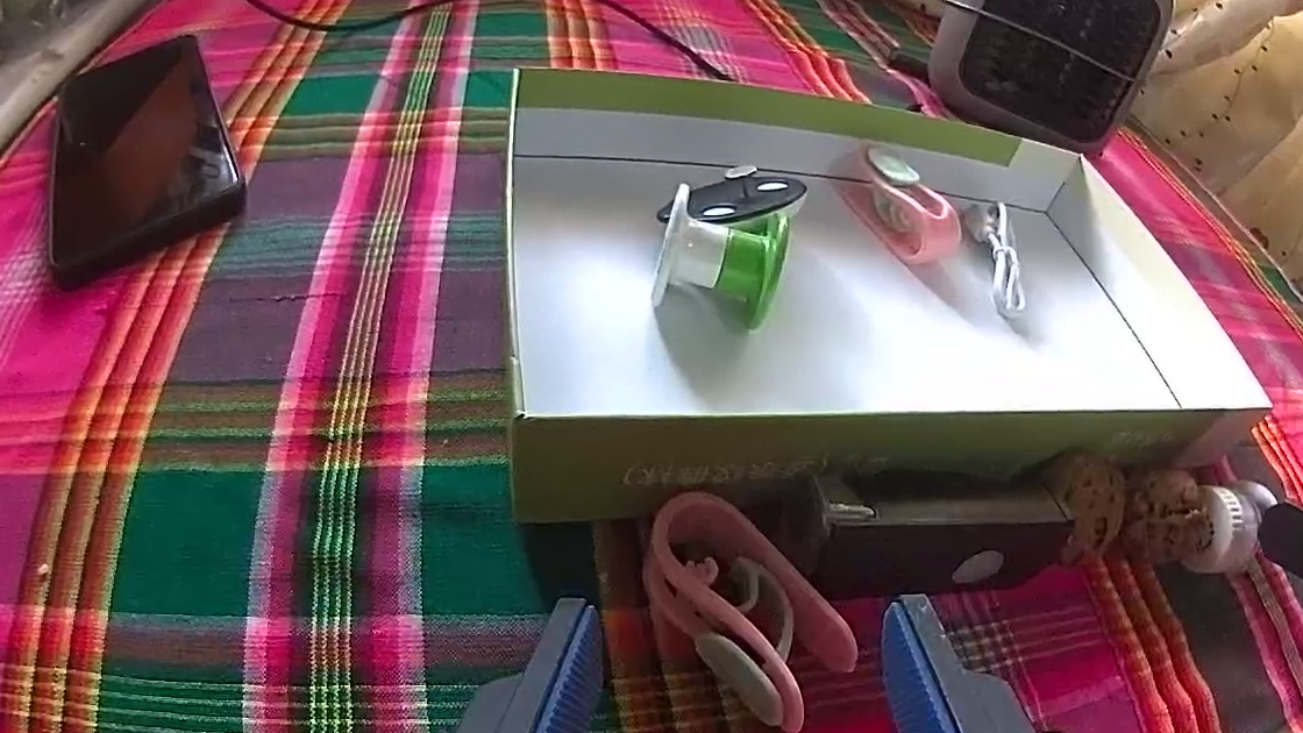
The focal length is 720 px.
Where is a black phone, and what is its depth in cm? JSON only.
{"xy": [182, 163], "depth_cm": 17.7}
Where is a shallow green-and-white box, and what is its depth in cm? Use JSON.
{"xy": [873, 362], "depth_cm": 20.7}
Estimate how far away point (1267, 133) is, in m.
0.603
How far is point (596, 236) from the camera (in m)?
0.210
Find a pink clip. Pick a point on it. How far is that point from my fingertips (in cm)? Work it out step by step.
Where the fingertips would meet: pixel (738, 619), depth ≈ 13.1 cm
Pink clip: pixel (680, 588), depth ≈ 13.1 cm
Forward = object depth − fingertip depth = 13.1 − 13.1 = 0.0 cm
Right of the fingertips ≈ -1.1 cm
Down from the fingertips ≈ -0.6 cm
Total distance = √(forward² + right² + down²) = √(0.0² + (-1.1)² + (-0.6)²) = 1.3 cm
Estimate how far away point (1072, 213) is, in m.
0.290
